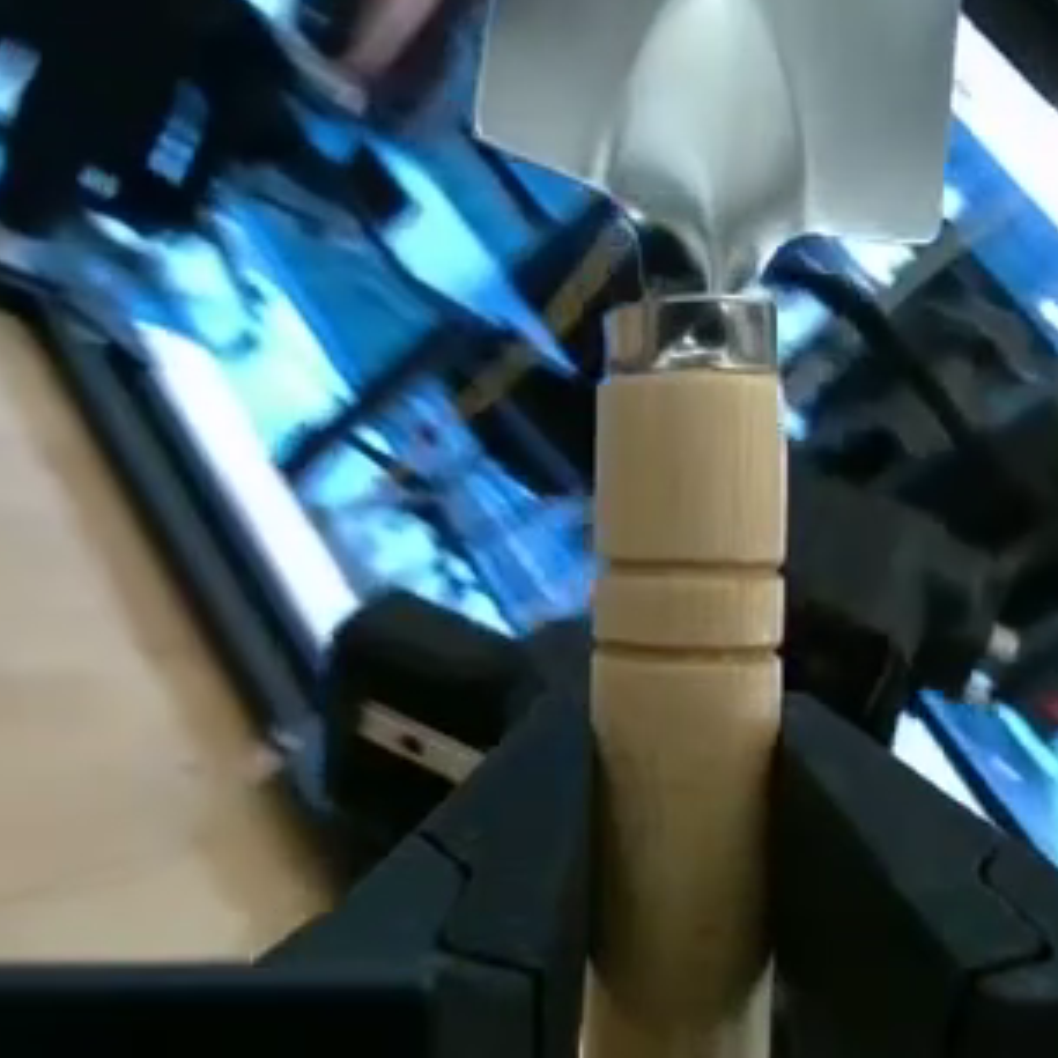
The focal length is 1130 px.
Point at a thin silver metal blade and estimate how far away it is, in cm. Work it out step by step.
Position in the image: (719, 46)
Endpoints: (480, 100), (948, 100)
Apparent span = 948 - 480 = 468 px
True span ~ 4.1 cm
Depth = focal length * true span / apparent span = 1130 * 4.1 / 468 = 9.9 cm
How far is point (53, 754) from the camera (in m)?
0.452
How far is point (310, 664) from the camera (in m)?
0.630
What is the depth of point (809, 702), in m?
0.102
